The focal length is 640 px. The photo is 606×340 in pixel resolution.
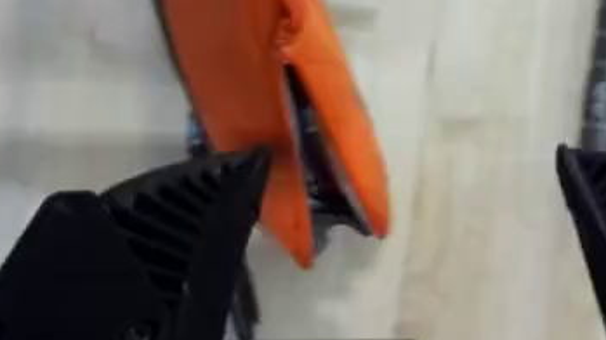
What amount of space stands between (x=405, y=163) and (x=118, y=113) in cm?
18.4

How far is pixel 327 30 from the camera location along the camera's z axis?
1.101 ft

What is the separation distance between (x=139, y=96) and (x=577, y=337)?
1.236 ft

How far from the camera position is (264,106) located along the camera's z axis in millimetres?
324

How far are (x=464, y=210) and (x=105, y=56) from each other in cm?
25.8

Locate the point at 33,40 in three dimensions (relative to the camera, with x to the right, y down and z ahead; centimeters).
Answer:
(-14.5, -7.2, 36.9)

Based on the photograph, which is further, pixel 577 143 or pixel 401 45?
pixel 577 143

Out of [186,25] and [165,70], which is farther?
[165,70]

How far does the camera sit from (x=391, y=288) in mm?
447

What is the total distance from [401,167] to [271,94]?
149mm

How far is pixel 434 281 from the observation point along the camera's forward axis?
0.455 meters

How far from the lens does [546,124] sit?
46.5 cm

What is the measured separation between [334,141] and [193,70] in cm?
8.4

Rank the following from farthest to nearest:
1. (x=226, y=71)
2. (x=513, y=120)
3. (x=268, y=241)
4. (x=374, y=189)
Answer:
(x=513, y=120), (x=268, y=241), (x=374, y=189), (x=226, y=71)

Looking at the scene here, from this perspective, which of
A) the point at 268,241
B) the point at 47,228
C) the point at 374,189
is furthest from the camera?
the point at 268,241

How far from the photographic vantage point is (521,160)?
46.3 centimetres

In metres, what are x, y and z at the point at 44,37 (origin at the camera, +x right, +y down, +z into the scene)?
(-0.140, -0.074, 0.370)

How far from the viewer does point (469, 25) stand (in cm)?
43.7

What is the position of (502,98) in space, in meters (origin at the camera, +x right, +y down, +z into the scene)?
(0.147, -0.052, 0.451)

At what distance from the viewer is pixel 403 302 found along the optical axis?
0.451 metres

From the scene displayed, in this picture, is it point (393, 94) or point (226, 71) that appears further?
point (393, 94)

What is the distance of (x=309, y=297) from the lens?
17.00 inches

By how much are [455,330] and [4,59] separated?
338mm
